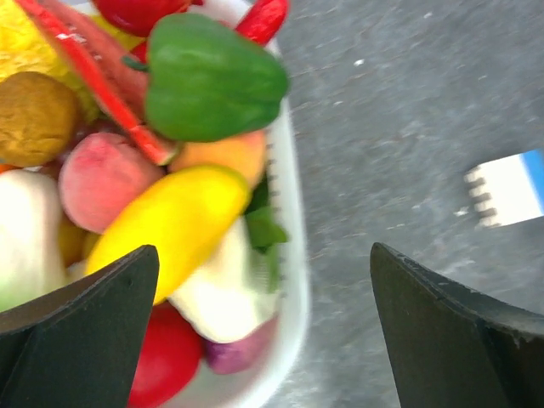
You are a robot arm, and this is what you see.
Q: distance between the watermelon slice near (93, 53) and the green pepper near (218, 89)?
Around 10.0 cm

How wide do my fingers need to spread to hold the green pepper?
Around 8.4 cm

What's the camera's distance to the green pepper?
Around 20.4 cm

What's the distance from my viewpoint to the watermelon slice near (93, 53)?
Around 23.9 cm

